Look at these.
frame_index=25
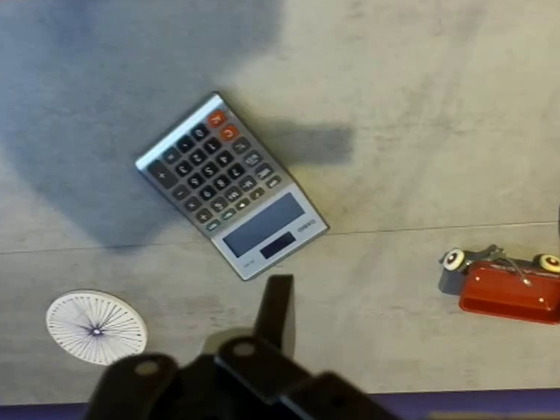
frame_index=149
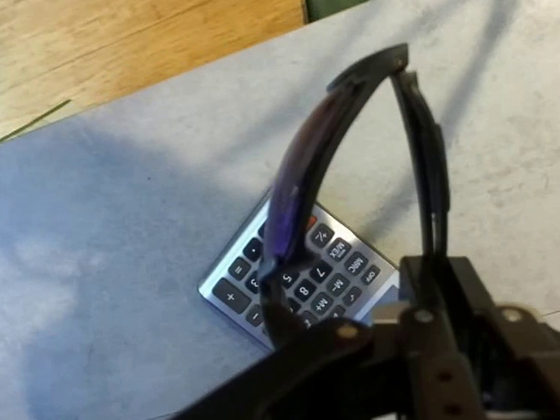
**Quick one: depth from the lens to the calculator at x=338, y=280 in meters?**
The estimated depth of the calculator at x=338, y=280 from the camera is 0.347 m.

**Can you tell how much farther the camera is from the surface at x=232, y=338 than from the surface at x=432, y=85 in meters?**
Taking the surface at x=432, y=85 as the reference, the surface at x=232, y=338 is farther away by 0.067 m.

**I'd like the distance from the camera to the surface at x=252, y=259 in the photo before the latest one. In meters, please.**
The image puts the surface at x=252, y=259 in the photo before the latest one at a depth of 0.495 m.

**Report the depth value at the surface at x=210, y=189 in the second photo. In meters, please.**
From where the picture was taken, the surface at x=210, y=189 in the second photo is about 0.364 m away.

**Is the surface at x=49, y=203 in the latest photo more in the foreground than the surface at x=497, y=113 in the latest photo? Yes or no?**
No.

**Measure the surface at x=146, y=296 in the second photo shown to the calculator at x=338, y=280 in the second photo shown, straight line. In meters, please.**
The surface at x=146, y=296 in the second photo shown and the calculator at x=338, y=280 in the second photo shown are 0.140 m apart.

